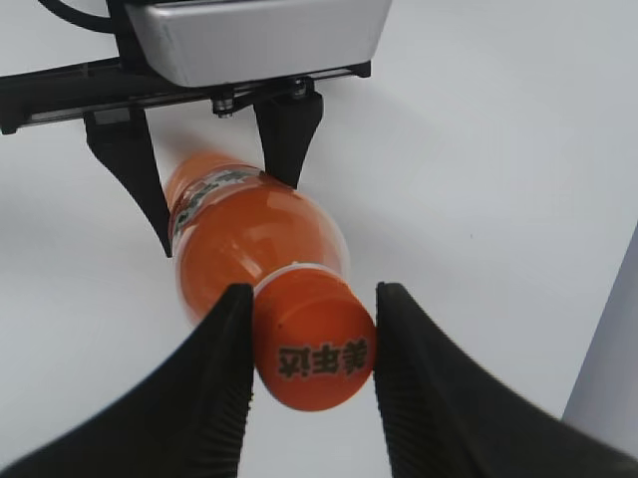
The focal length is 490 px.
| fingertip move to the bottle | left by 23 mm, then up by 7 mm, then forward by 41 mm |
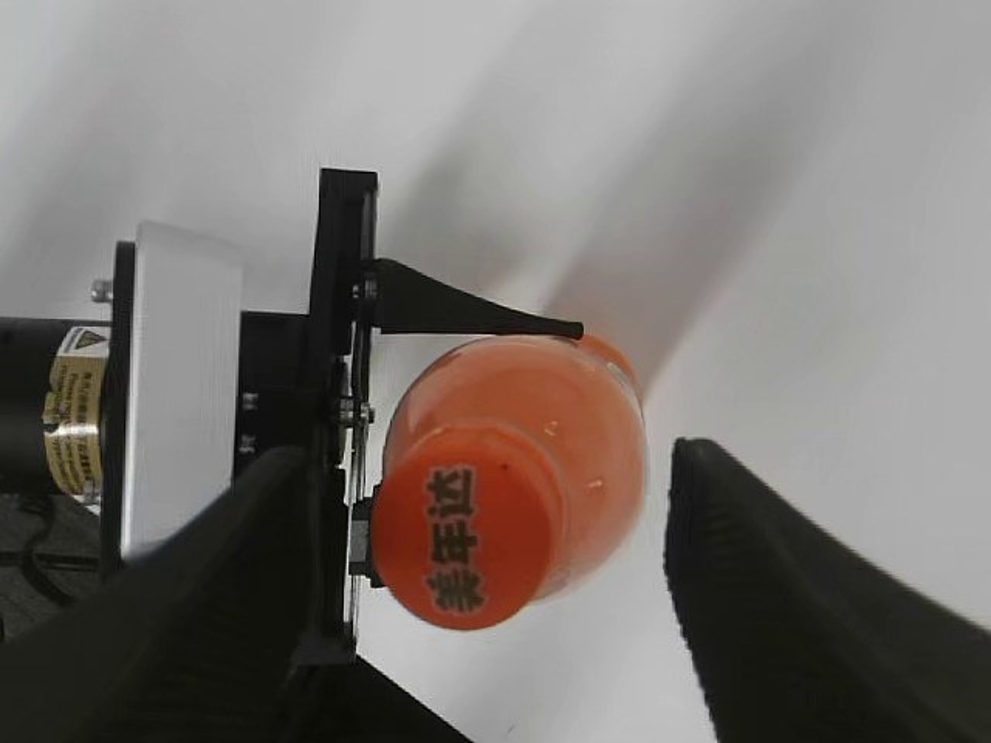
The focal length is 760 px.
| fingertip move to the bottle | right by 3 mm, then up by 4 mm, then back by 3 mm |
